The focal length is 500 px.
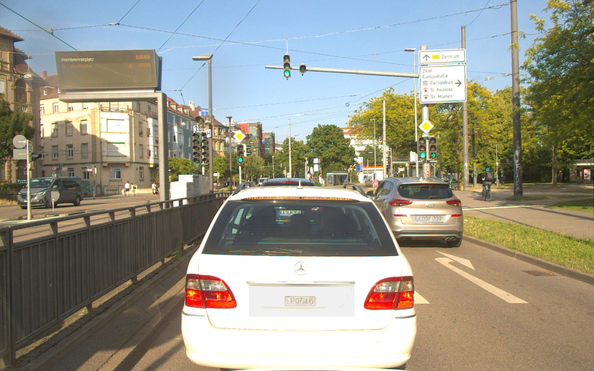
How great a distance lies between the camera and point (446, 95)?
1897 centimetres

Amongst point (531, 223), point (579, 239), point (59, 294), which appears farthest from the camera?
point (531, 223)

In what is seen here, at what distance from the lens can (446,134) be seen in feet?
165

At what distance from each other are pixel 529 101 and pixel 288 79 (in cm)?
1261

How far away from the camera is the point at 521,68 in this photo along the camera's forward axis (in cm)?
2522

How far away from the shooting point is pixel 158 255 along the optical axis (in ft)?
24.2

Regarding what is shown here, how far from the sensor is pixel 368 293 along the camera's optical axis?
326 centimetres

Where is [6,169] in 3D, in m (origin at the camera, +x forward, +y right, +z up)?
(49.95, -29.60, 1.20)

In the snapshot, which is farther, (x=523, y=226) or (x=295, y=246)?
(x=523, y=226)

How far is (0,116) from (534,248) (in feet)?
140

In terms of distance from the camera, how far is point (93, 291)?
4.99 metres

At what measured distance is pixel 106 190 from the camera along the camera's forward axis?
7226cm

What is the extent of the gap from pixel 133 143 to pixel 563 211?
67569 mm

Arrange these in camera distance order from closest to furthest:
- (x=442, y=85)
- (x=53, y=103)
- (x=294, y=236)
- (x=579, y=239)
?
1. (x=294, y=236)
2. (x=579, y=239)
3. (x=442, y=85)
4. (x=53, y=103)

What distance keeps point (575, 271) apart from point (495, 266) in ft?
4.46

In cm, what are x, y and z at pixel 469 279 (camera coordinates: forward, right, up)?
(812, 272, -150)

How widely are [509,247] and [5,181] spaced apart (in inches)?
2029

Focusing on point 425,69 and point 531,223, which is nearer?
point 531,223

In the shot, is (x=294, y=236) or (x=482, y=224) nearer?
(x=294, y=236)

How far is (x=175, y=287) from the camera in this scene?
22.1ft

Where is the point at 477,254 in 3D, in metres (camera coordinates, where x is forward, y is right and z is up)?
(10.74, 3.78, -1.48)

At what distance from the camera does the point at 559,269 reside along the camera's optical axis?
8790 millimetres

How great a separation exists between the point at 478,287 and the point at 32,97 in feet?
192
